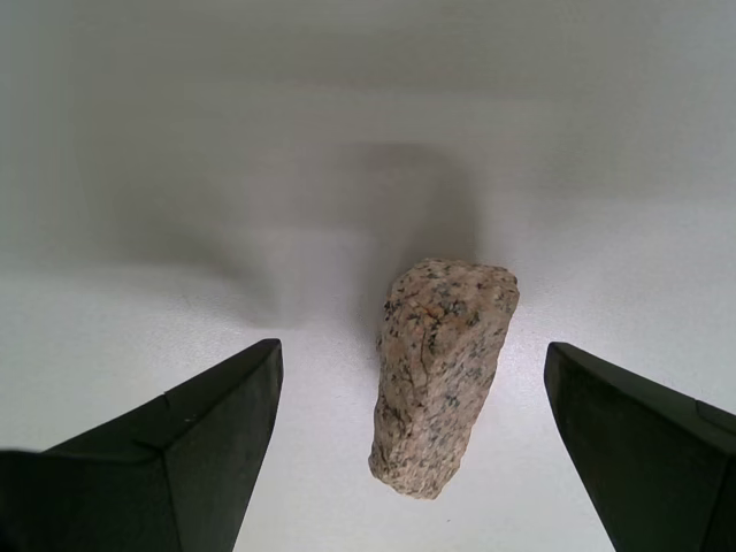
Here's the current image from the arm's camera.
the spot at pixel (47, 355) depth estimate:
11.4 centimeters.
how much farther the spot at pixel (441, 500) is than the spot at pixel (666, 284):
2.1 centimeters.
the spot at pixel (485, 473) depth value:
14.8 centimeters.
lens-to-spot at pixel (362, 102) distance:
10.0 centimeters.
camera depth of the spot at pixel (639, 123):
10.9 centimeters.
